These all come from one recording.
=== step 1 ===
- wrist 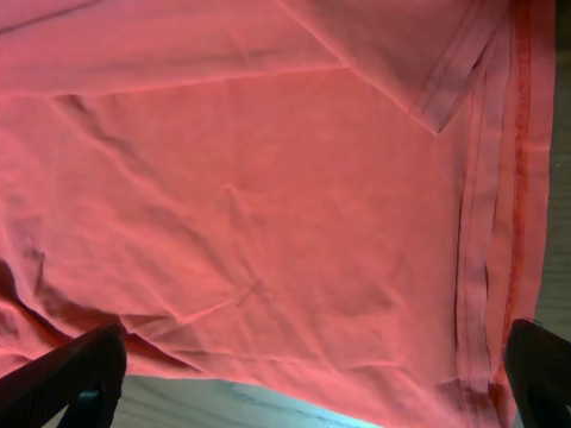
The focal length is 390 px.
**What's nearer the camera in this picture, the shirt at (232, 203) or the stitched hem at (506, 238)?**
The stitched hem.

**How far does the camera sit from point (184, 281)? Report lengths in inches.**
Around 12.1 inches.

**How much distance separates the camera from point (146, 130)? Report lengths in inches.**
Around 11.6 inches.

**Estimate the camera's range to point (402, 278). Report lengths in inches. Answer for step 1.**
Around 9.6 inches.

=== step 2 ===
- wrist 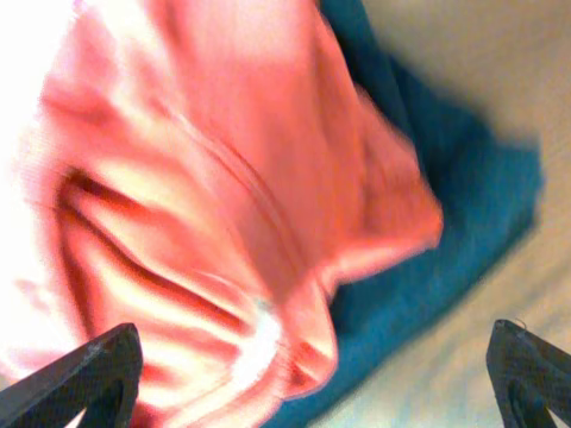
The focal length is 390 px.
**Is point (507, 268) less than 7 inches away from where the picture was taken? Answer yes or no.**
No.

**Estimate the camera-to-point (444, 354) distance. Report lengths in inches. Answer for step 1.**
Around 9.5 inches.

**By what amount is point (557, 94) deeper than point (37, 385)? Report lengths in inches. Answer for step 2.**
Around 7.8 inches.

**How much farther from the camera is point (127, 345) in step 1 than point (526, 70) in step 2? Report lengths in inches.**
2.3 inches.

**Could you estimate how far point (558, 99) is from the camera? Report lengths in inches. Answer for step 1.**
Around 7.8 inches.

